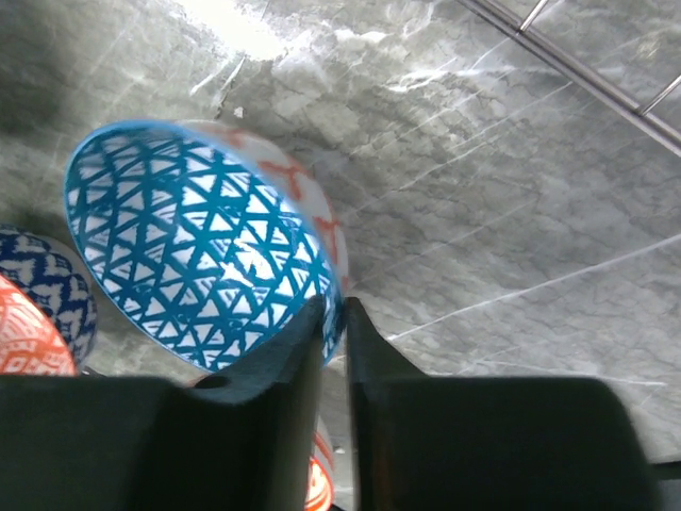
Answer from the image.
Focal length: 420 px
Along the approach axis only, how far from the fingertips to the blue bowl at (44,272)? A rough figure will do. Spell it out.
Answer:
four centimetres
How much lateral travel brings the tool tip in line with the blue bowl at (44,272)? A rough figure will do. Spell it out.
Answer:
left fifteen centimetres
